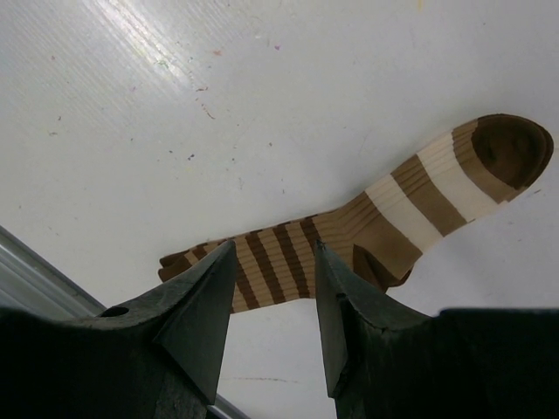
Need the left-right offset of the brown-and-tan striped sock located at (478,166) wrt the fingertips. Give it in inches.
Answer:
right 5.7
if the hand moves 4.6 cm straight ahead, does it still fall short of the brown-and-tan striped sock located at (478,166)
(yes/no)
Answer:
yes
